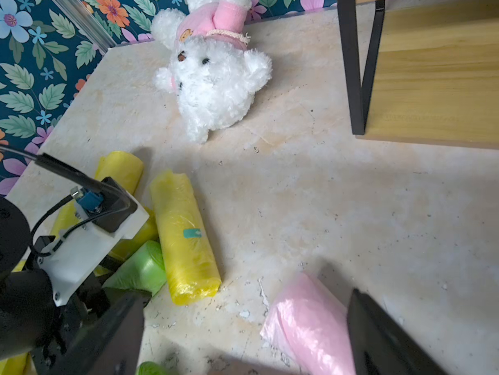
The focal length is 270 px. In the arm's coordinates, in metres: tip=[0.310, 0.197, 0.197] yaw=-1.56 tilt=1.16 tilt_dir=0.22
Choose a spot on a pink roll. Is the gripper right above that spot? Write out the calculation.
Pink roll: at (312, 329)
Spot straight below the gripper: (326, 346)
Error right in the picture ~ -0.009 m
Error up in the picture ~ 0.010 m
Picture right, in the arm's axes = (cos(yaw), sin(yaw)) = (cos(-1.56), sin(-1.56)) = (0.011, -1.000)
Picture up, in the arm's axes = (-sin(yaw), cos(yaw)) = (1.000, 0.011)
Move = error right * picture right + error up * picture up = -0.009 * (0.011, -1.000) + 0.010 * (1.000, 0.011) = (0.010, 0.009) m
Goal = tip + move = (0.310, 0.197) + (0.010, 0.009) = (0.320, 0.206) m
Distance to move = sqrt(0.010**2 + 0.009**2) = 0.013 m
Lined up (within 0.02 m)? 0.013 < 0.02, so yes
